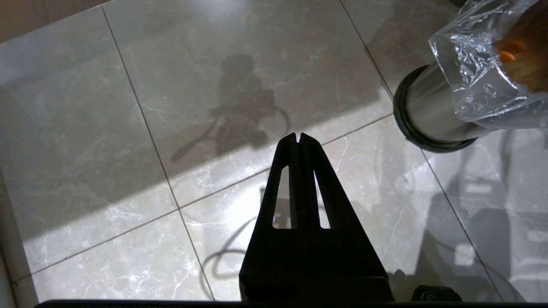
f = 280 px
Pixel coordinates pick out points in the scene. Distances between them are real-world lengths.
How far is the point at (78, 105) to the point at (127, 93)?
about 132 mm

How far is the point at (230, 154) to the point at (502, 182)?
about 682 mm

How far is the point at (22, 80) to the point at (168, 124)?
about 418 mm

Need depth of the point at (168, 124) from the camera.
about 722 mm

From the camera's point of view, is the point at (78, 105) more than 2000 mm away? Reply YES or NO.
NO

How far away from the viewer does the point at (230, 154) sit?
about 709 mm

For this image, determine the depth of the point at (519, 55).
about 398 mm

